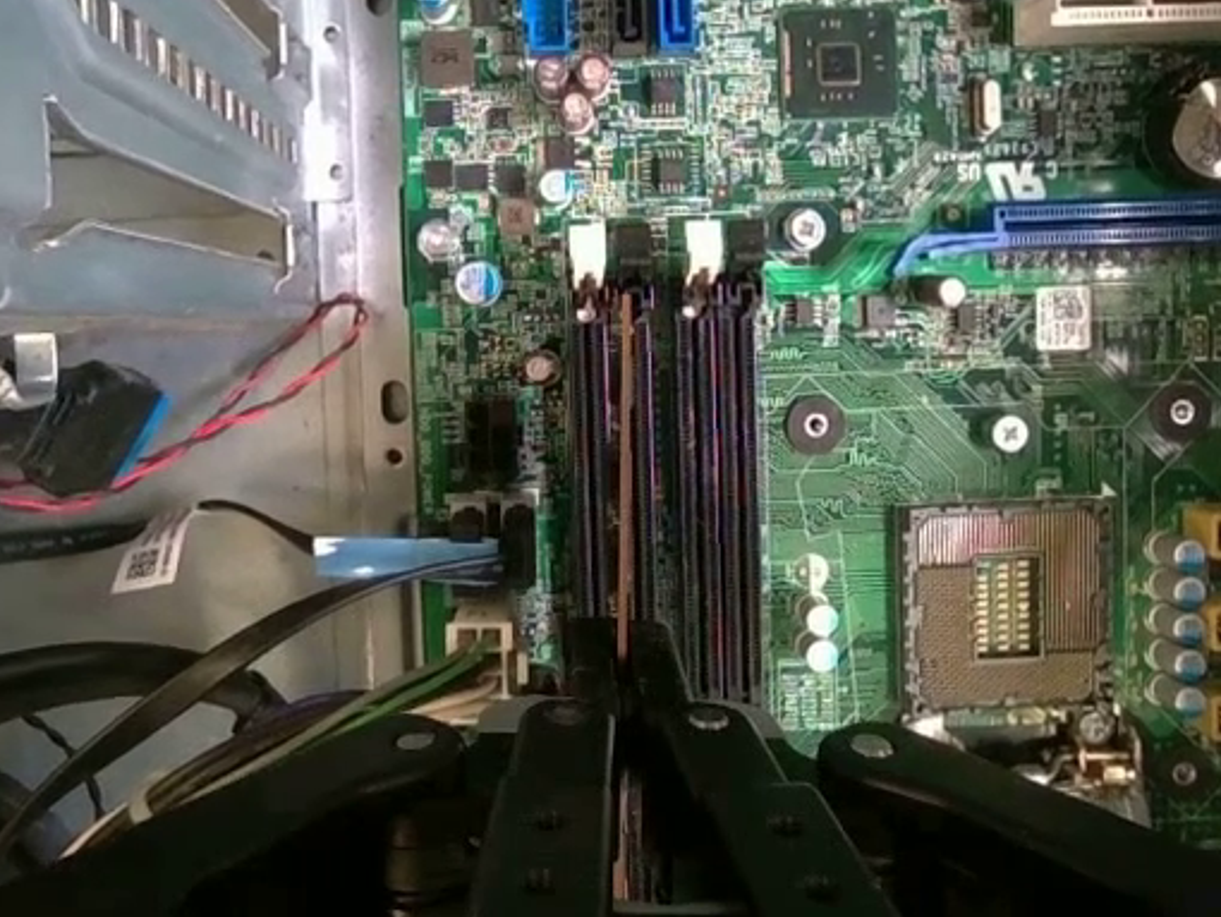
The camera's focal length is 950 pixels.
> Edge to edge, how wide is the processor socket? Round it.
4 centimetres
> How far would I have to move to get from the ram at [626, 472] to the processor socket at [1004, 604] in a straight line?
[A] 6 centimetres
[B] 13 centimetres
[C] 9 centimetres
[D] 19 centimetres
C
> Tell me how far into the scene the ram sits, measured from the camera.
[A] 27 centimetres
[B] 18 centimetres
B
